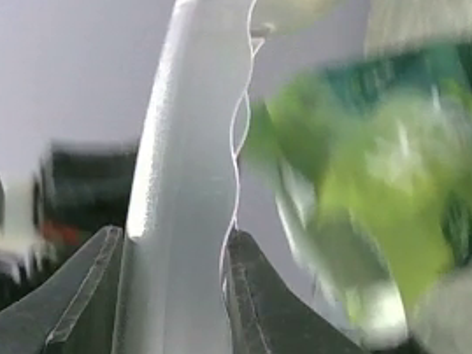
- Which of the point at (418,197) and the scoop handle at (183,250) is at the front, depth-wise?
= scoop handle at (183,250)
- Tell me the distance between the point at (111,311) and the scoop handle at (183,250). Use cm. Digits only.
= 2.5
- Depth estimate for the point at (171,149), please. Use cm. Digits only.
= 15.1
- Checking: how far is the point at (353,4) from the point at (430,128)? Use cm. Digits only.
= 52.6
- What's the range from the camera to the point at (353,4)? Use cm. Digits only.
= 82.4
